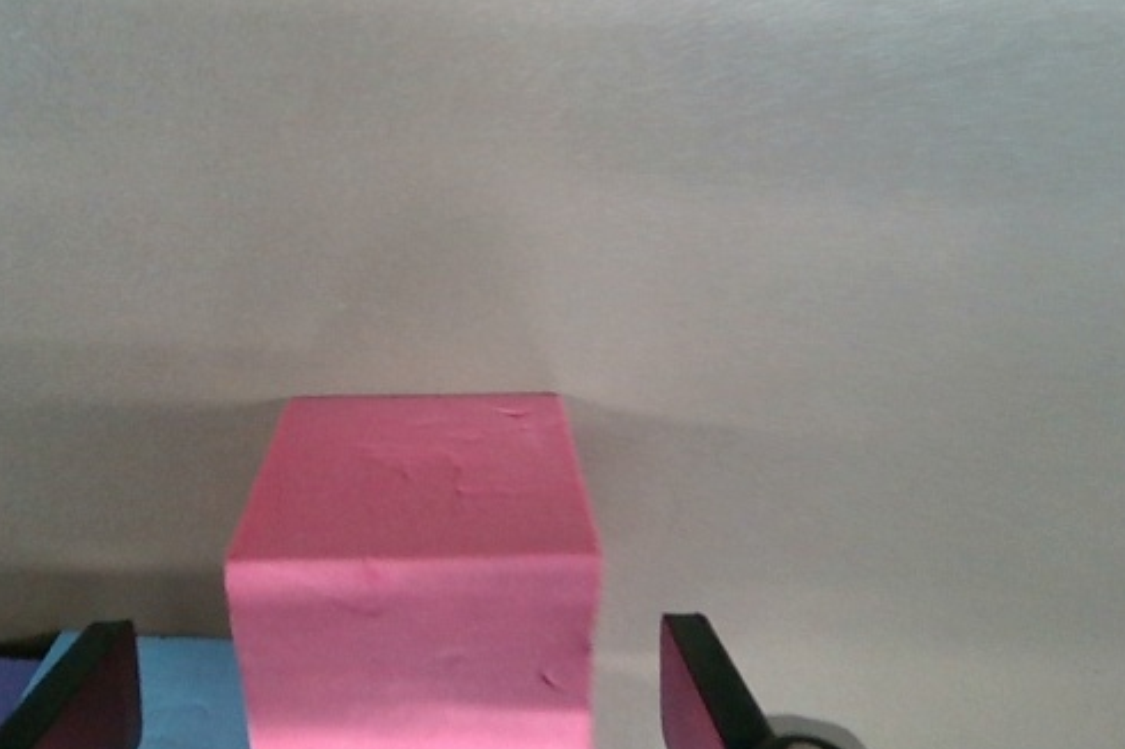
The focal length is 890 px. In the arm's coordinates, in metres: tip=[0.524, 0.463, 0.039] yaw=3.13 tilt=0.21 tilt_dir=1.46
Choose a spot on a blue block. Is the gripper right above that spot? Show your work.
Blue block: at (168, 745)
Going straight down, the gripper lands at: (401, 633)
Error right in the picture ≈ -0.050 m
Error up in the picture ≈ -0.034 m
Picture right, in the arm's axes = (cos(yaw), sin(yaw)) = (cos(3.13), sin(3.13)) = (-1.000, 0.012)
Picture up, in the arm's axes = (-sin(yaw), cos(yaw)) = (-0.012, -1.000)
Move = error right × picture right + error up × picture up = -0.050 × (-1.000, 0.012) + (-0.034) × (-0.012, -1.000) = (0.050, 0.033) m
Target = tip + move = (0.524, 0.463) + (0.050, 0.033) = (0.574, 0.496) m
Length of the move = √(0.050² + 0.033²) = 0.060 m
Lined up (within 0.02 m)? 0.060 ≥ 0.02, so no
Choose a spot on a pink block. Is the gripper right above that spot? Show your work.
Pink block: at (411, 640)
Going straight down, the gripper lands at: (401, 633)
Error right in the picture ≈ 0.004 m
Error up in the picture ≈ 0.017 m
Picture right, in the arm's axes = (cos(yaw), sin(yaw)) = (cos(3.13), sin(3.13)) = (-1.000, 0.012)
Picture up, in the arm's axes = (-sin(yaw), cos(yaw)) = (-0.012, -1.000)
Move = error right × picture right + error up × picture up = 0.004 × (-1.000, 0.012) + 0.017 × (-0.012, -1.000) = (-0.004, -0.017) m
Target = tip + move = (0.524, 0.463) + (-0.004, -0.017) = (0.520, 0.446) m
Length of the move = √((-0.004)² + (-0.017)²) = 0.017 m
Lined up (within 0.02 m)? 0.017 < 0.02, so yes
